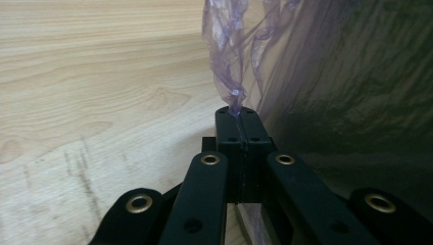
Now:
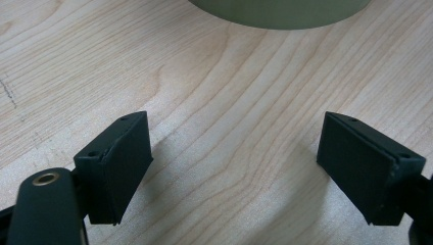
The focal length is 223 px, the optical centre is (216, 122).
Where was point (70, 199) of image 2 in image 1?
on the gripper
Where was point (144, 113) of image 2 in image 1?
on the gripper
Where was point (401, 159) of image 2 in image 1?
on the gripper
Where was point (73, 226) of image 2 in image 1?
on the gripper
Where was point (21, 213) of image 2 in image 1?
on the gripper
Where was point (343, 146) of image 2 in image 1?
on the gripper
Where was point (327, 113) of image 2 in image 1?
on the gripper
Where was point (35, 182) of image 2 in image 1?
on the gripper
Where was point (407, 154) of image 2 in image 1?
on the gripper
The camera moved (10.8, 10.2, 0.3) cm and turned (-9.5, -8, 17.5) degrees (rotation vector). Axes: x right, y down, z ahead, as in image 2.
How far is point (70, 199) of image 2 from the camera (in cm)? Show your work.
In image 1: it moves with the camera, so can't triangulate
Depth by eye ≈ 5.3 cm
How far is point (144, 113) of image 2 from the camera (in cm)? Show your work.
In image 1: it moves with the camera, so can't triangulate
Depth by eye ≈ 8.7 cm
